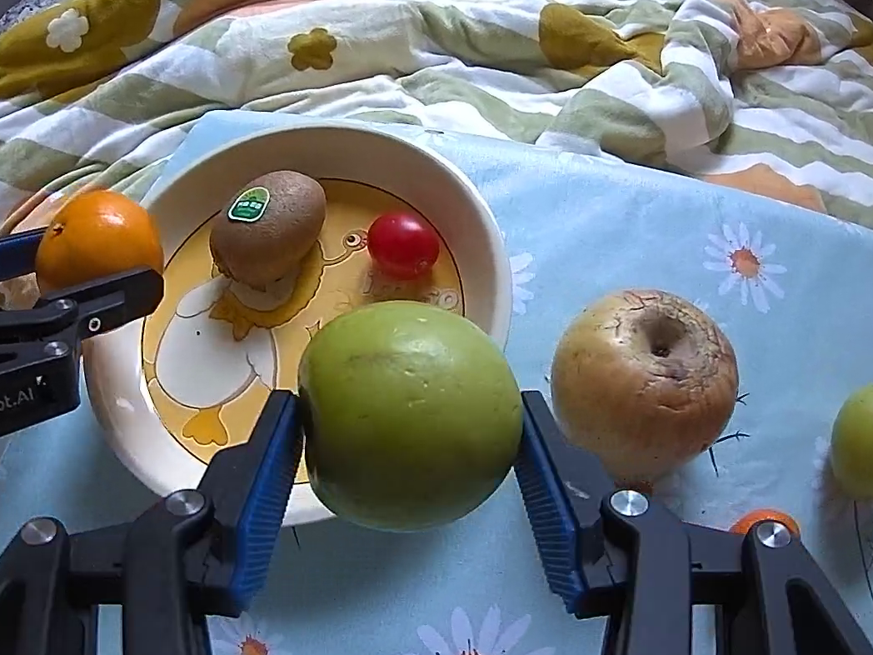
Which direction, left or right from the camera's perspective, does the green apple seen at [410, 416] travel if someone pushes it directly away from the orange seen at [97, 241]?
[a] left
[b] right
b
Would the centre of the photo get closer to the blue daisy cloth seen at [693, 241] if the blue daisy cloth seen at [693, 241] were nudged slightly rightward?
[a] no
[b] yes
a
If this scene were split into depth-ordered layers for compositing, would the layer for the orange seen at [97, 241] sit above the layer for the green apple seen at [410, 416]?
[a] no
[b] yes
a
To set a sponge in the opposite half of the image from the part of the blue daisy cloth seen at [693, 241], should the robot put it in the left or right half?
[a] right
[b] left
b
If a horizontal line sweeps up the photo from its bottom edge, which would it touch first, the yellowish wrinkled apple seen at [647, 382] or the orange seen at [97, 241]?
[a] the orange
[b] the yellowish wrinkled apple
b
